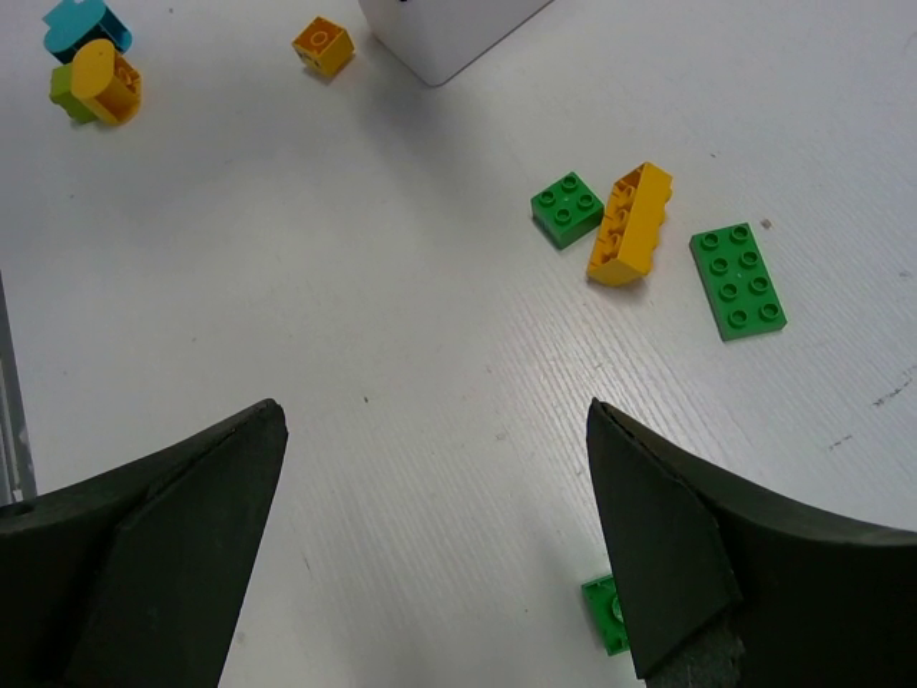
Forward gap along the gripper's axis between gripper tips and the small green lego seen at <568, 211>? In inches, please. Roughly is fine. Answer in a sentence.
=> Moving straight along its axis, the tool tip reaches the level of the small green lego seen at <568, 211> after 7 in.
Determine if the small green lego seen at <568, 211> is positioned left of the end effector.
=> Nope
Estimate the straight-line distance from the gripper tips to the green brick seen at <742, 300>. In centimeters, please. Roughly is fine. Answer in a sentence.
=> The green brick seen at <742, 300> is located 23 cm from the end effector's fingertips.
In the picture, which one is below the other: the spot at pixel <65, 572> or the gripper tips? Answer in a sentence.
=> The spot at pixel <65, 572> appears below the gripper tips in the picture.
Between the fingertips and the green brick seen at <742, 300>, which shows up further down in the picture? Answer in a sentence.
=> The fingertips are further down in the picture.
